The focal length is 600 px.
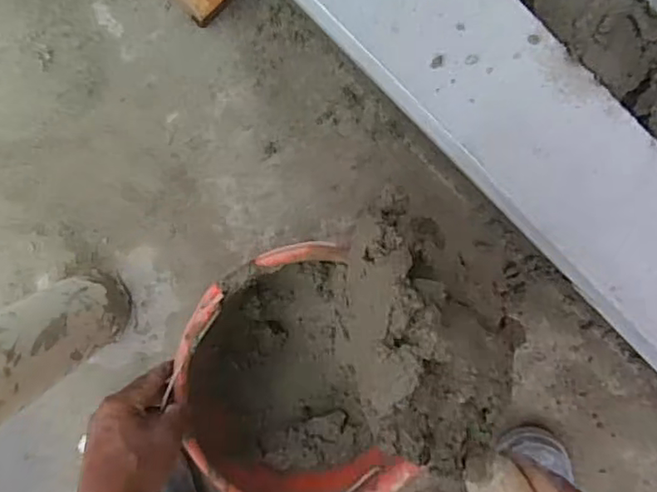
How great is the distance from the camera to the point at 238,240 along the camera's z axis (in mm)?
670

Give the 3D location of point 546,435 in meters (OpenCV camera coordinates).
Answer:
(0.231, 0.198, 0.685)

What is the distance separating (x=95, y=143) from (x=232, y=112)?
16.2 cm

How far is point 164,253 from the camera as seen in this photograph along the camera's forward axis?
68.6 centimetres

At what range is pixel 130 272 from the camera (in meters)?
0.69

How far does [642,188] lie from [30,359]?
49.6 centimetres

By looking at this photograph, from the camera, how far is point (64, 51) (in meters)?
0.63

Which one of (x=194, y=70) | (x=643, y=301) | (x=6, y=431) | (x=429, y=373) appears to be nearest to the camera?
(x=429, y=373)

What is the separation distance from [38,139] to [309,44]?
0.33 meters

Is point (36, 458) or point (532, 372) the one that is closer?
point (532, 372)

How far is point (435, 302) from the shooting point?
0.31 meters

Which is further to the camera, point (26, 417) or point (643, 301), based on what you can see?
point (26, 417)

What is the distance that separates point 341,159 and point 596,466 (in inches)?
17.43

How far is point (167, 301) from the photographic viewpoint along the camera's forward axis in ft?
2.30

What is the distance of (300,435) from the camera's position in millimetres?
604

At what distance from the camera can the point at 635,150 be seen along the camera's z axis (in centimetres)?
41.1

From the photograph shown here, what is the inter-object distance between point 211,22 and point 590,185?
417 mm

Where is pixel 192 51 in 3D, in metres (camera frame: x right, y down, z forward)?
(-0.151, -0.217, 0.629)

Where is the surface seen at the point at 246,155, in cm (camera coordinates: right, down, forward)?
(-9.3, -10.3, 65.4)

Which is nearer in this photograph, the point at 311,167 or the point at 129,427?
the point at 129,427

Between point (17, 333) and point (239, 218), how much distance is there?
0.25 metres

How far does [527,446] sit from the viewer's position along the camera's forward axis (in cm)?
66.7

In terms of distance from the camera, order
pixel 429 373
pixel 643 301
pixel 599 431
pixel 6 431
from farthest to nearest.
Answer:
pixel 6 431 → pixel 599 431 → pixel 643 301 → pixel 429 373
